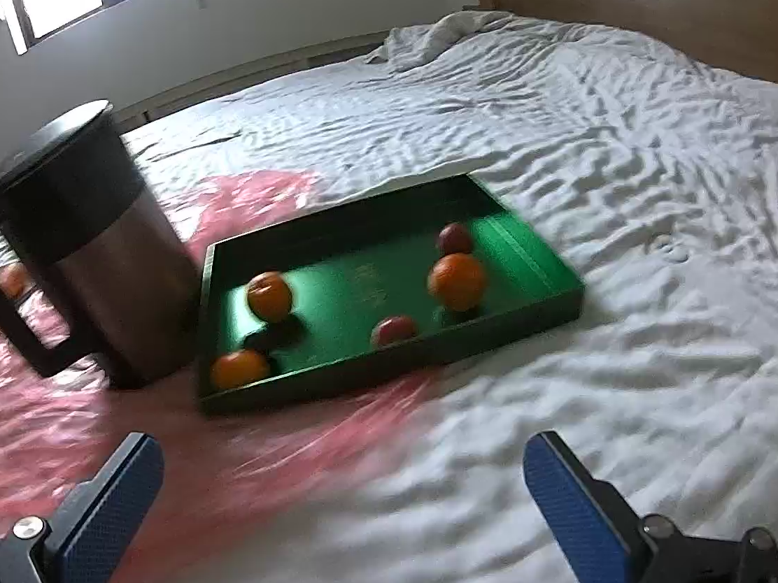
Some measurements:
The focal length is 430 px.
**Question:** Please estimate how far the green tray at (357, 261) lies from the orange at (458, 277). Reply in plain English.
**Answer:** Between the green tray at (357, 261) and the orange at (458, 277), the distance is 12.6 centimeters.

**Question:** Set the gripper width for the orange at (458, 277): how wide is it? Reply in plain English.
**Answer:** The orange at (458, 277) is approximately 4.6 centimeters in width.

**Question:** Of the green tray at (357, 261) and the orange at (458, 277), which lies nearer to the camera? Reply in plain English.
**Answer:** The nearer to the camera, of the green tray at (357, 261) and the orange at (458, 277), is the orange.

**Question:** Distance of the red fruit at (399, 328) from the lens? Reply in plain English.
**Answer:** The estimated depth of the red fruit at (399, 328) from the camera is 30.2 centimeters.

